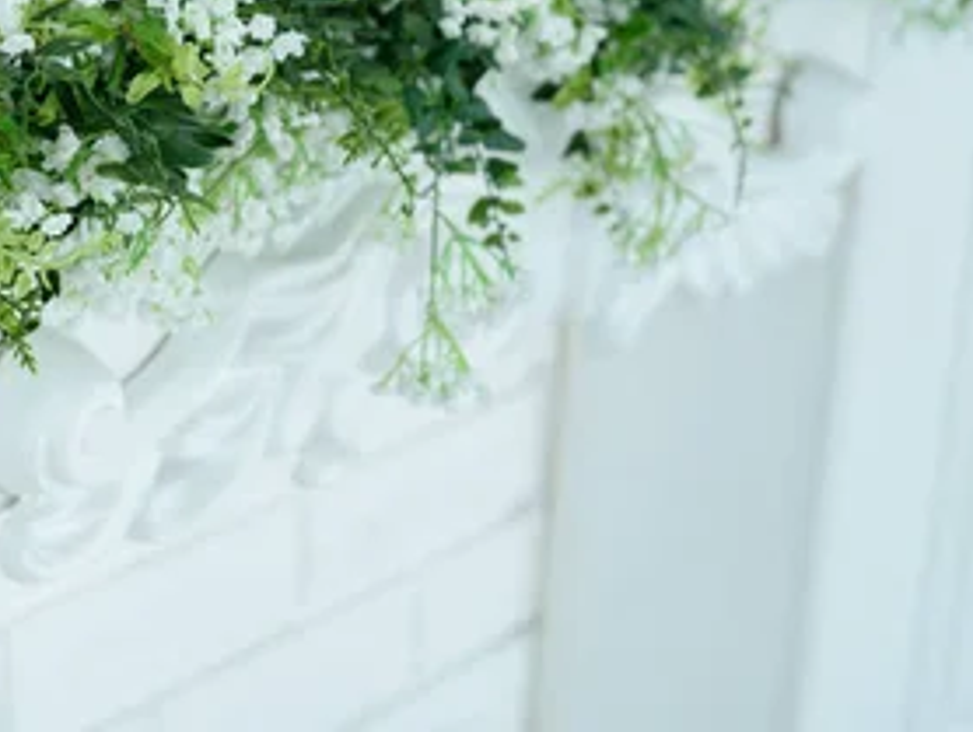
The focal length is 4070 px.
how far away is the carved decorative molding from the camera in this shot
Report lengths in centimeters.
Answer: 205
